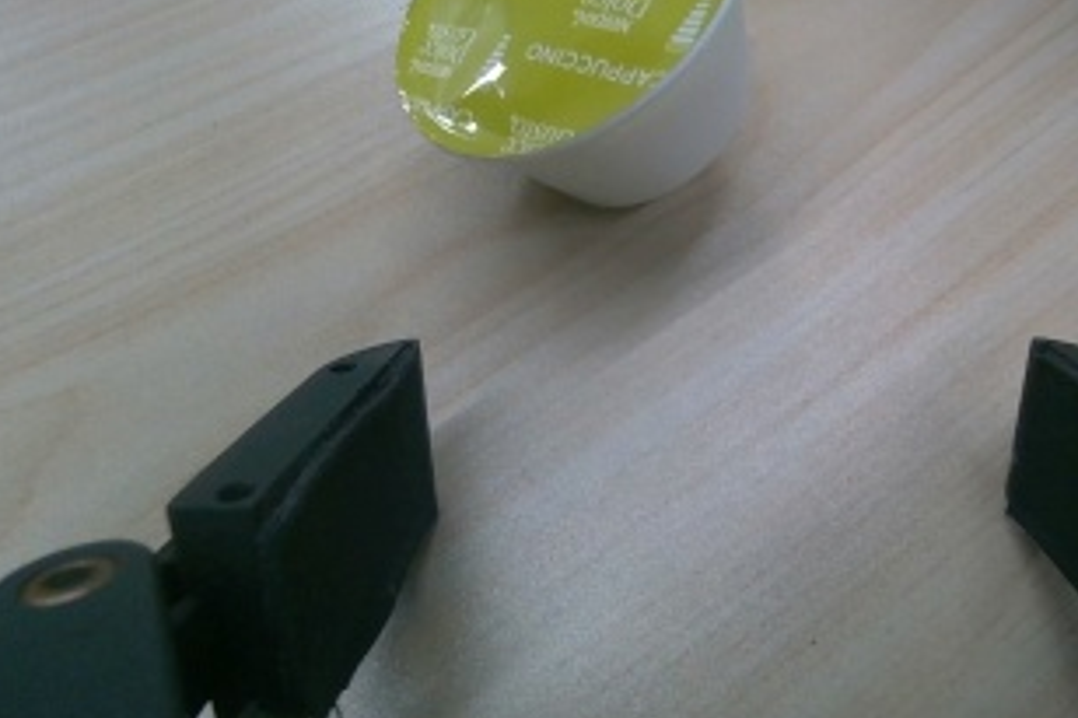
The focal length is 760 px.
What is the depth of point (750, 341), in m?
0.116
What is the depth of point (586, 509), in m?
0.104
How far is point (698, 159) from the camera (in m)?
0.120
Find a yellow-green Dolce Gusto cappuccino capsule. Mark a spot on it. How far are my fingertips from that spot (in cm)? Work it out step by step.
Where the fingertips would meet: pixel (712, 387), depth ≈ 11.4 cm
Yellow-green Dolce Gusto cappuccino capsule: pixel (572, 64), depth ≈ 10.3 cm
Ahead = object depth − fingertip depth = 10.3 − 11.4 = -1.1 cm
Right of the fingertips ≈ -2.0 cm
Down from the fingertips ≈ -4.4 cm
Straight-line distance = √(ahead² + right² + down²) = √((-1.1)² + (-2.0)² + (-4.4)²) = 5.0 cm
